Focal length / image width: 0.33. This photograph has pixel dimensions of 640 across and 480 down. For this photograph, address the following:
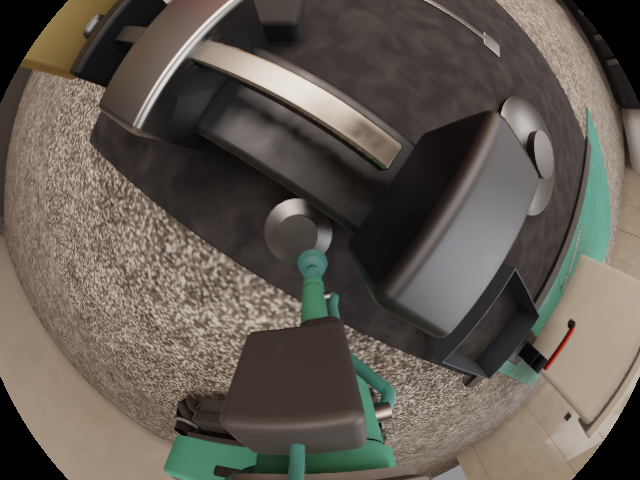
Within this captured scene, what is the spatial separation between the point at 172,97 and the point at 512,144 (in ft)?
0.845

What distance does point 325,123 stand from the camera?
0.121 meters

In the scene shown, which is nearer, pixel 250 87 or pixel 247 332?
pixel 250 87

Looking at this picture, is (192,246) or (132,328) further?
(132,328)

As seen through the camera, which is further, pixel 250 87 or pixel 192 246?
pixel 192 246

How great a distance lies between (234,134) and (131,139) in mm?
253

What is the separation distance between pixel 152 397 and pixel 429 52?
117.0 centimetres

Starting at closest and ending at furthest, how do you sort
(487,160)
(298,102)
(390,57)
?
1. (487,160)
2. (298,102)
3. (390,57)

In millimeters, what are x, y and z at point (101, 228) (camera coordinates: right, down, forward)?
(-464, -24, 270)

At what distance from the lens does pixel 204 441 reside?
8.86 inches

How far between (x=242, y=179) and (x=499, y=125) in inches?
11.02

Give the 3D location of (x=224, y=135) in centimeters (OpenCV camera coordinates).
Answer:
(-9.5, -10.4, 17.6)

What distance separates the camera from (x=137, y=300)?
12.32 inches

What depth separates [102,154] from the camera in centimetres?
22.3

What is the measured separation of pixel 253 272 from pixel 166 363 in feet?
1.290

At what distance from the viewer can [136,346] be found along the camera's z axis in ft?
1.139

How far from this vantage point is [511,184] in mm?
93

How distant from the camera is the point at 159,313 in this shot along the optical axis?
0.321 m

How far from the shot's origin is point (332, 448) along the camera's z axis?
0.032 metres

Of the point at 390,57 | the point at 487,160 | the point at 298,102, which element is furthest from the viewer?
the point at 390,57

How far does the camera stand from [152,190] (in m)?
0.252

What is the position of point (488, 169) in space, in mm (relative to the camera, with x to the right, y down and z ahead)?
(100, -42, 91)

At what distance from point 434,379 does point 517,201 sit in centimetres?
52.6
